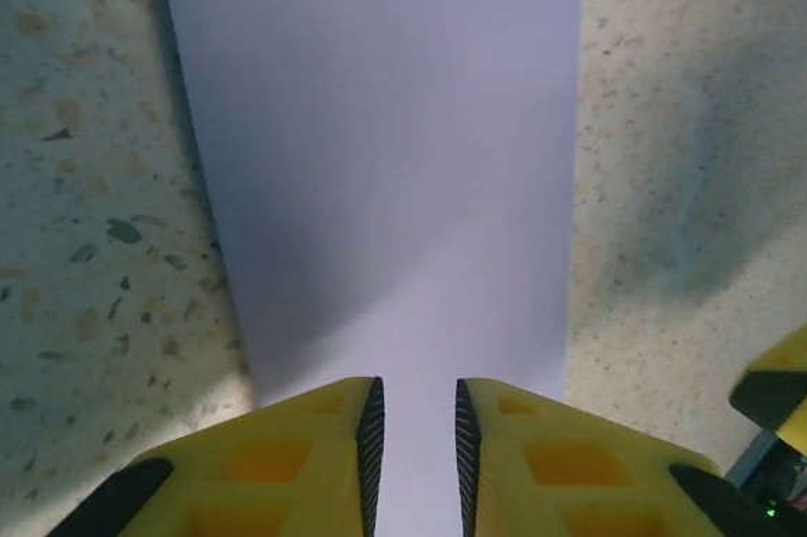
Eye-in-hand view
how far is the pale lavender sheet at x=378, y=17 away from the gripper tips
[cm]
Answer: ~6.8 cm
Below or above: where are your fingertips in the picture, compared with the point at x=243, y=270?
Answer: below
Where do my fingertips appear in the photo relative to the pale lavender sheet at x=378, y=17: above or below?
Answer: below
